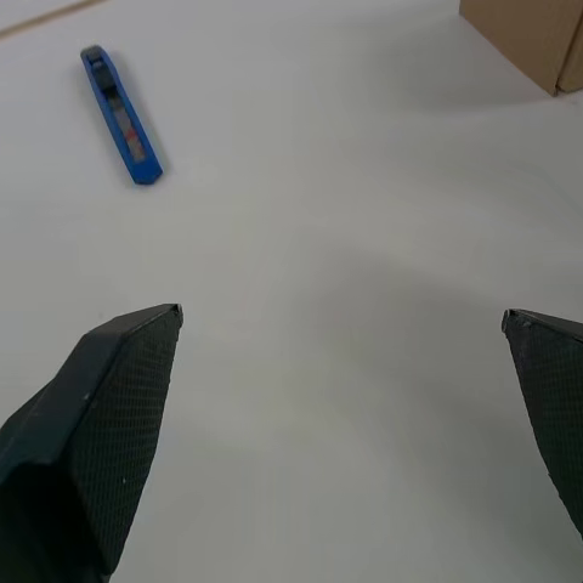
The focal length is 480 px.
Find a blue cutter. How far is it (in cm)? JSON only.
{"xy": [141, 160], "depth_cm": 21.6}
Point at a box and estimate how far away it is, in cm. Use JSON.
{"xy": [572, 45], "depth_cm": 21.3}
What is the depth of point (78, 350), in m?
0.071
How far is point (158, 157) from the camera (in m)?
0.229
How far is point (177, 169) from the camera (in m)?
0.224
